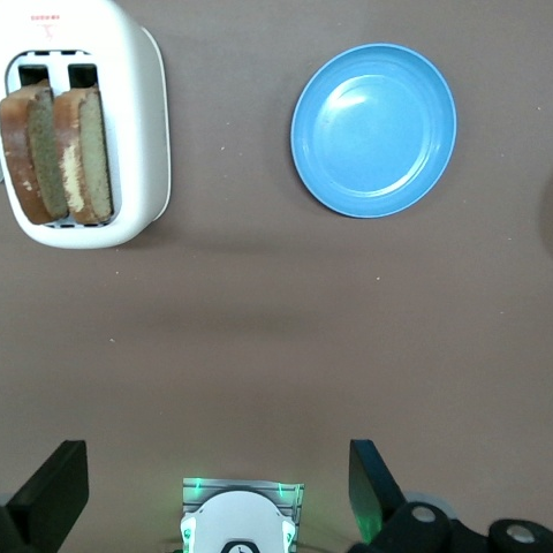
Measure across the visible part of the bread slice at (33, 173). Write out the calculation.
Actual size ≈ 10.4 cm
Edges: (22, 88), (41, 223)
Apparent size = √((41 - 22)² + (223 - 88)²) = 136 px
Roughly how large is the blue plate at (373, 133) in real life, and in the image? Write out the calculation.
Actual size ≈ 19.8 cm
Edges: (373, 44), (373, 217)
Apparent size = 217 - 44 = 173 px
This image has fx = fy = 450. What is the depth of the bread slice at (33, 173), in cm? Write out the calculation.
Depth = focal length × actual size / apparent size = 450 × 10.4 / 136 = 34.4 cm
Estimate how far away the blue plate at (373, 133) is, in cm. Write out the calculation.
Depth = focal length × actual size / apparent size = 450 × 19.8 / 173 = 51.5 cm
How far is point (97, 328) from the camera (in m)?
0.623
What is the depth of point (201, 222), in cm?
58.0
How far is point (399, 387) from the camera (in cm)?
66.9
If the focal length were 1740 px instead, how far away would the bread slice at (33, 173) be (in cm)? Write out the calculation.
Depth = focal length × actual size / apparent size = 1740 × 10.4 / 136 = 133.1 cm
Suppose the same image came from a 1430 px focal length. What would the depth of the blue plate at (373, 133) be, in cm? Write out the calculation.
Depth = focal length × actual size / apparent size = 1430 × 19.8 / 173 = 163.7 cm
